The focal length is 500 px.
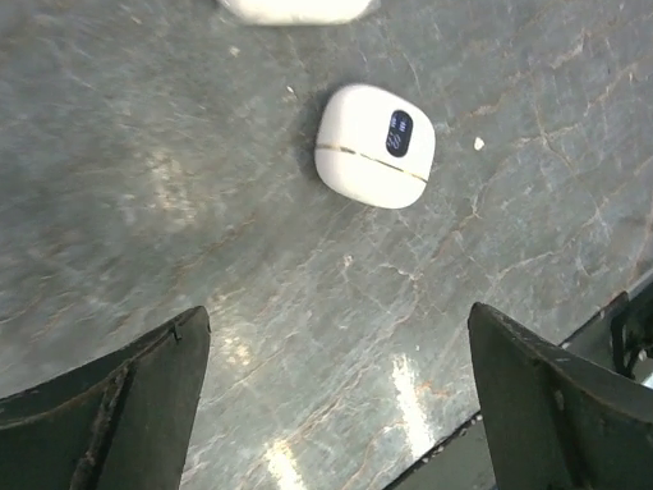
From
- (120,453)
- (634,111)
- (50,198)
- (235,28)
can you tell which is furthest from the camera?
(634,111)

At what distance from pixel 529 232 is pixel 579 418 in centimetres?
23.0

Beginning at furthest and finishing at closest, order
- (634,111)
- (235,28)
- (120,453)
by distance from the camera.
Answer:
(634,111) > (235,28) > (120,453)

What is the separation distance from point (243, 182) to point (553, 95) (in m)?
0.200

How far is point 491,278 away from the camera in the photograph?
27.9cm

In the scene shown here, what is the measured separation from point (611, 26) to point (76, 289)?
13.21 inches

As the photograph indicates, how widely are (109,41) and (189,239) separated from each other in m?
0.069

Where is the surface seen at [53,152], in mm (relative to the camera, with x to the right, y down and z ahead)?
(-84, -28, 156)

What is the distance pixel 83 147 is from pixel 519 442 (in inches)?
5.89

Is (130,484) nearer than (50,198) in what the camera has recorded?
Yes

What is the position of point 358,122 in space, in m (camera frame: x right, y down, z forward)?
(0.012, -0.046, 0.190)

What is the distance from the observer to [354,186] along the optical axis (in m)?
0.196

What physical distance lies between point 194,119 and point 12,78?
54 millimetres

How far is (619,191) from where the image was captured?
343 millimetres

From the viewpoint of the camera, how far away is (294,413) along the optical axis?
0.716ft

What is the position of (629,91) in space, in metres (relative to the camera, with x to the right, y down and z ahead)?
(0.205, -0.104, 0.332)

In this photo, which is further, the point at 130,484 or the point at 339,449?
the point at 339,449

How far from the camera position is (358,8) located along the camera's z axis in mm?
187

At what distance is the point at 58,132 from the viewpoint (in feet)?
0.514

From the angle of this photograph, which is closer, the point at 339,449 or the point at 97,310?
the point at 97,310

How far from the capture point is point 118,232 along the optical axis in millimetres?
170

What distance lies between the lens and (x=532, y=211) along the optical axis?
29.1 cm

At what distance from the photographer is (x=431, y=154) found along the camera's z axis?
0.213 metres
